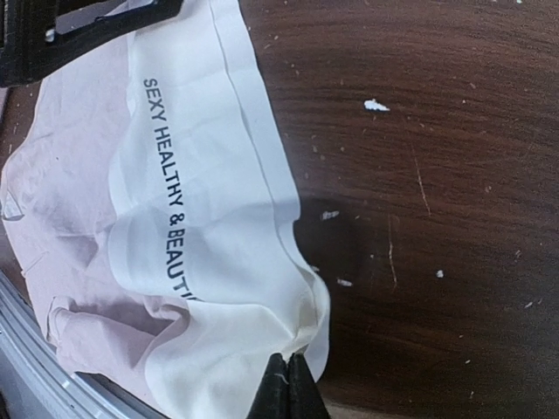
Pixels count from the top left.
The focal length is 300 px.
Q1. what is distance of the underwear at (x=175, y=218) to the camera
In mm, please. Use a full sentence.
A1. The distance between the lens and the underwear at (x=175, y=218) is 120 mm.

Q2. For my depth test, please say which of the spot at pixel (x=73, y=126) and the spot at pixel (x=312, y=107) is the farther object. Use a full sentence.
A2. Of the two, the spot at pixel (x=73, y=126) and the spot at pixel (x=312, y=107), the farther is the spot at pixel (x=73, y=126).

Q3. Is the spot at pixel (x=55, y=379) or is the spot at pixel (x=239, y=147) the farther one from the camera? Use a full sentence.
A3. Given the spot at pixel (x=55, y=379) and the spot at pixel (x=239, y=147), the farther one from the lens is the spot at pixel (x=55, y=379).

Q4. How far back from the lens is the spot at pixel (x=385, y=305)? In mm, please. Tell me briefly.
A4. The depth of the spot at pixel (x=385, y=305) is 100 mm.

